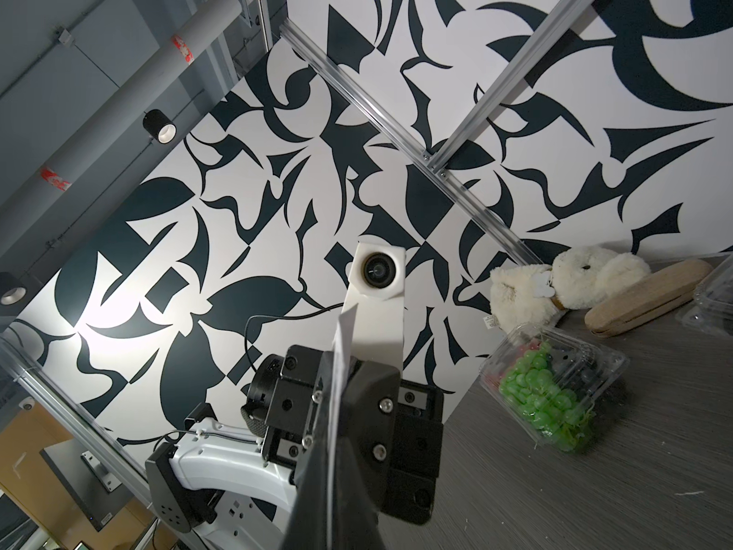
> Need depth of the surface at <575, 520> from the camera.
roughly 15.9 inches
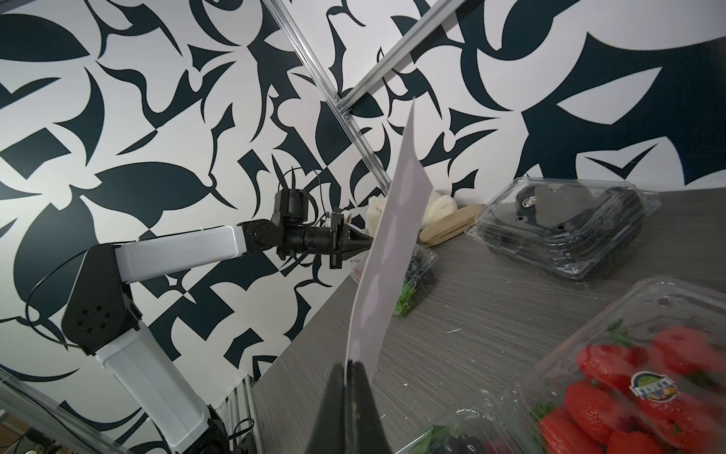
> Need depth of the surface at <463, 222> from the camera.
roughly 23.4 inches
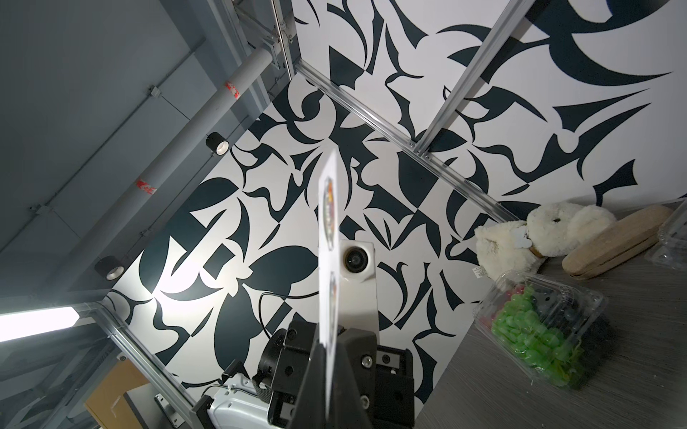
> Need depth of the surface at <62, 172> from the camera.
roughly 82.3 inches
